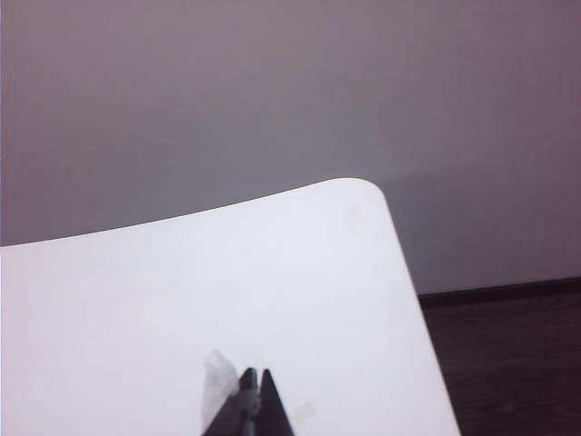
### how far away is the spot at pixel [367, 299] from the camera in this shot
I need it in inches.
13.6 inches

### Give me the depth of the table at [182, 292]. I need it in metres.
0.393 metres

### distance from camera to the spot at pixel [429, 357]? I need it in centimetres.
29.6 centimetres

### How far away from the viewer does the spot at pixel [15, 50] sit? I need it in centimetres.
66.2 centimetres

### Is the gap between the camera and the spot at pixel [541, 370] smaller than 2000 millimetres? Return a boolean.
true

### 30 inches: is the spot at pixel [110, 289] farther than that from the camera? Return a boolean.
false

